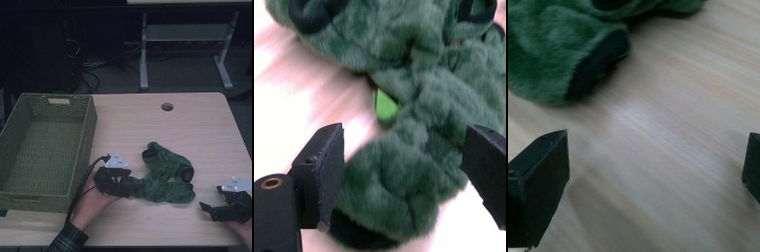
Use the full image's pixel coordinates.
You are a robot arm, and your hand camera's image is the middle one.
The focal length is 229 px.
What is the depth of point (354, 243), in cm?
10.2
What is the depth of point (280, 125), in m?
0.153
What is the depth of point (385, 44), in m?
0.152
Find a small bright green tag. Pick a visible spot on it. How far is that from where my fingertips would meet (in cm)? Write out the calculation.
Where the fingertips would meet: at (403, 141), depth ≈ 11.4 cm
Small bright green tag: at (386, 107), depth ≈ 15.7 cm
Ahead = object depth − fingertip depth = 15.7 − 11.4 = 4.3 cm
Right of the fingertips ≈ -0.8 cm
Down from the fingertips ≈ -2.0 cm
Total distance = √(ahead² + right² + down²) = √(4.3² + (-0.8)² + (-2.0)²) = 4.8 cm
